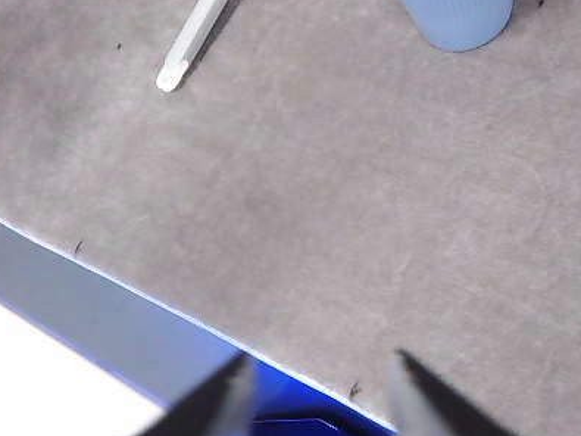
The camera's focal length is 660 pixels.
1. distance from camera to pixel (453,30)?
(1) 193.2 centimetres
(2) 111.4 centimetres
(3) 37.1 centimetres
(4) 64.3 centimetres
(3)
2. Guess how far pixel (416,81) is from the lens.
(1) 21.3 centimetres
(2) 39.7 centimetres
(2)
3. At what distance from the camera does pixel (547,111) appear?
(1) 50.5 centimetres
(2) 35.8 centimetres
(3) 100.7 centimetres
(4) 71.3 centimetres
(2)
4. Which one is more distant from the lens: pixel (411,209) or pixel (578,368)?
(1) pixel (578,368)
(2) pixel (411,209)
(2)
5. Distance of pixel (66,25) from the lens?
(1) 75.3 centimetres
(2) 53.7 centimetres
(2)
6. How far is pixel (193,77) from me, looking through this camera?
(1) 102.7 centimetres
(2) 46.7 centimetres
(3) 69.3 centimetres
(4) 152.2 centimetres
(2)
